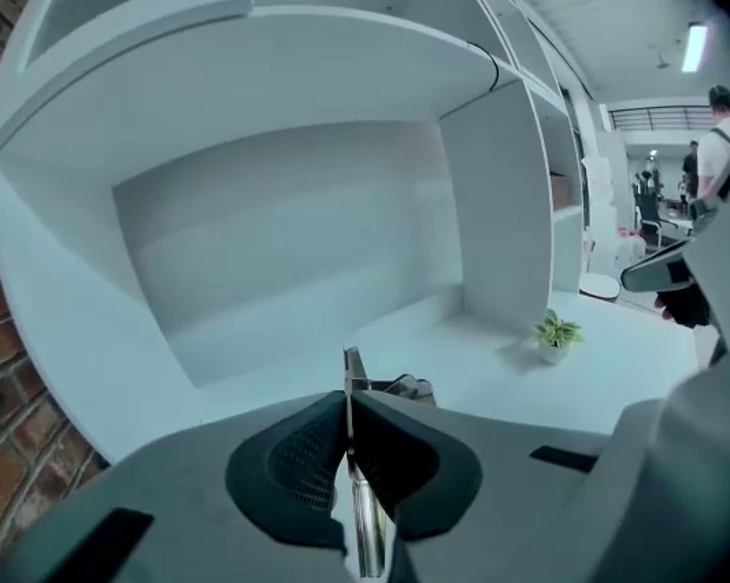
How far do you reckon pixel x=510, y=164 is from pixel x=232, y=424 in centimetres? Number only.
50.2

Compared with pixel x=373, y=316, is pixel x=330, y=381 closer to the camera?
yes

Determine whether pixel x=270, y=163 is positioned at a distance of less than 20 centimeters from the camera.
no

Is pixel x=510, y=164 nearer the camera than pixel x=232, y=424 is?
no

